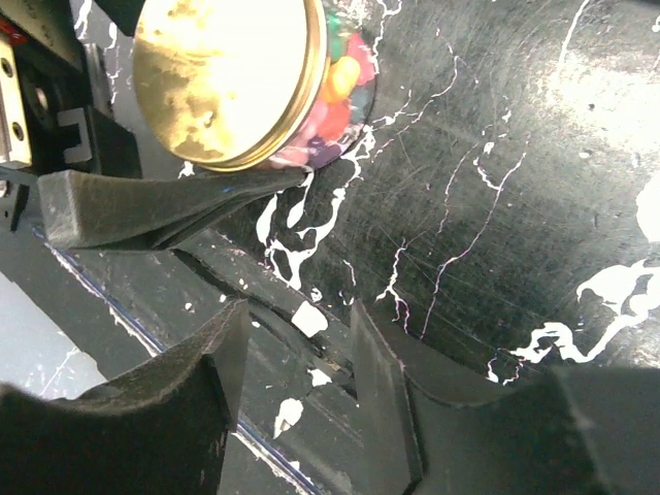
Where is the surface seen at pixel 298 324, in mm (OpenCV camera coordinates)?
(-18, 42, 245)

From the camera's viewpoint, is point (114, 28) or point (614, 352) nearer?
point (614, 352)

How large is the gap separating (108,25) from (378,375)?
0.972 feet

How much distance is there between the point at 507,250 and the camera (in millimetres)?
186

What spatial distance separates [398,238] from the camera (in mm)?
206

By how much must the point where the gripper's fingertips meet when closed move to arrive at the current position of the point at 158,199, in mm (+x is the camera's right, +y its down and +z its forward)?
(-52, -38, 11)

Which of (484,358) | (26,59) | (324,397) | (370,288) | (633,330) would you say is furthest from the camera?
(324,397)

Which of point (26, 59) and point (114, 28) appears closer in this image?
point (26, 59)

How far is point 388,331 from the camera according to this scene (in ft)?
0.367

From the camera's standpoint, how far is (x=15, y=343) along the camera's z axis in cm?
37.2

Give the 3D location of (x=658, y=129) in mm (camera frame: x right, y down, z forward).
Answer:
(113, -41, 160)

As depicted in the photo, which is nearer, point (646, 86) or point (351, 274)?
point (646, 86)

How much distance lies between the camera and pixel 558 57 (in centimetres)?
17.1

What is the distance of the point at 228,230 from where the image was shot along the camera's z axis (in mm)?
253

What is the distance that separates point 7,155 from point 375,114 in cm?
14.4

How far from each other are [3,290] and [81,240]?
0.331 metres

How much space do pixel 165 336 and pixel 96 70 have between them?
0.542ft

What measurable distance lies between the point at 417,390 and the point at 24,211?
387 millimetres

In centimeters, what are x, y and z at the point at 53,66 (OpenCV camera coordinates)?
(-10.2, -6.7, 15.8)

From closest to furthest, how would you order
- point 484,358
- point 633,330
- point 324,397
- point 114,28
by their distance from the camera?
point 633,330 → point 484,358 → point 324,397 → point 114,28

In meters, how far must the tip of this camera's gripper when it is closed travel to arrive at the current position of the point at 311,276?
0.081

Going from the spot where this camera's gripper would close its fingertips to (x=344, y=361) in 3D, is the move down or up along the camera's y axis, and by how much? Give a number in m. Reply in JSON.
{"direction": "down", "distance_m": 0.039}

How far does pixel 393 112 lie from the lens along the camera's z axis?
0.201 meters

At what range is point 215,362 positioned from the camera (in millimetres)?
90

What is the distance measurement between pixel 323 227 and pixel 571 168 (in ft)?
0.358

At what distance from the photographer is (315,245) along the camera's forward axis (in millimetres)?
227

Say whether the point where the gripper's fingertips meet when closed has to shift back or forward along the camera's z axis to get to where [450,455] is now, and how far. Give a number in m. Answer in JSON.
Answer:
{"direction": "back", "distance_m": 0.096}
